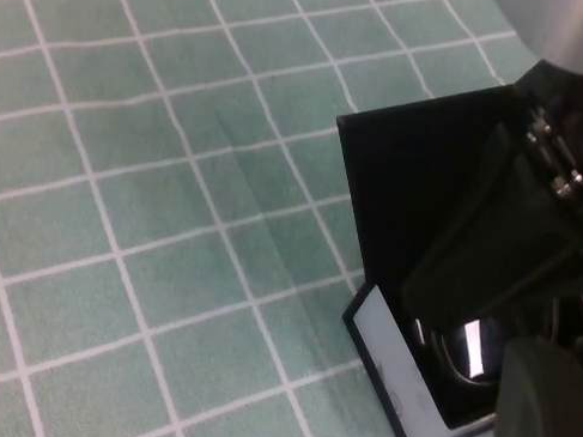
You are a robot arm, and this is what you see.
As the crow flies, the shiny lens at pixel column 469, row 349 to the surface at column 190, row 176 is 13.6 cm.
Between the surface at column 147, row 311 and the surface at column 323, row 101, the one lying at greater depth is the surface at column 323, row 101.
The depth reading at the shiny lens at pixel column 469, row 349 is 27.5 cm.
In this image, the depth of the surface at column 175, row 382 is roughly 26.6 cm.
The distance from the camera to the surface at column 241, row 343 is 28.0 cm.
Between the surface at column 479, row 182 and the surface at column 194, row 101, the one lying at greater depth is the surface at column 194, row 101.
